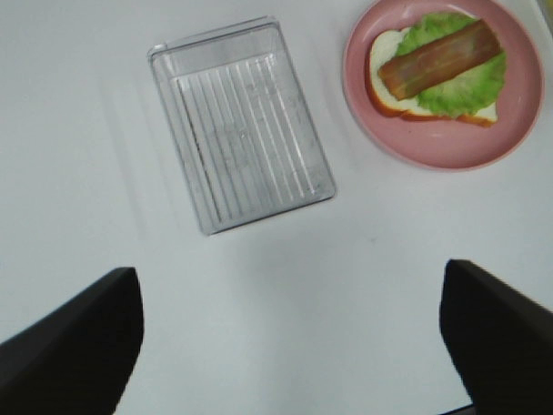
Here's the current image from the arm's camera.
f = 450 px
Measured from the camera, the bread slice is 18.7 inches away.
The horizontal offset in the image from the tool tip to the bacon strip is 6.2 inches to the right.
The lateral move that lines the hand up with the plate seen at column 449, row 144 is 6.9 inches to the right.
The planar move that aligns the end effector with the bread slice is 4.2 inches to the right and 1.3 inches up.
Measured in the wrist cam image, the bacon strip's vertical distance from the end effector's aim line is 0.8 inches up.
